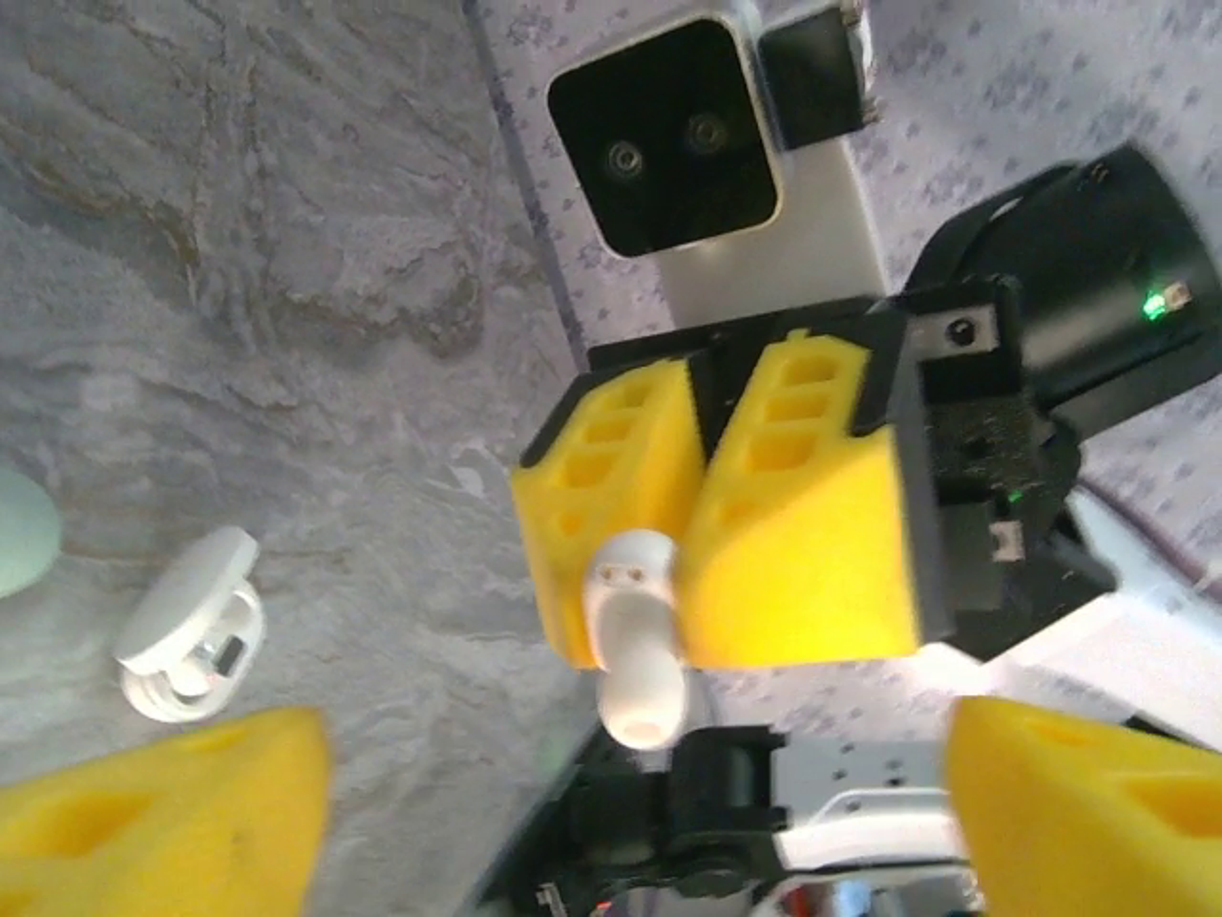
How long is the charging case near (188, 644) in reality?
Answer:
Roughly 71 millimetres at its longest.
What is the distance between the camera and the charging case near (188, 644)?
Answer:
Looks like 241 millimetres.
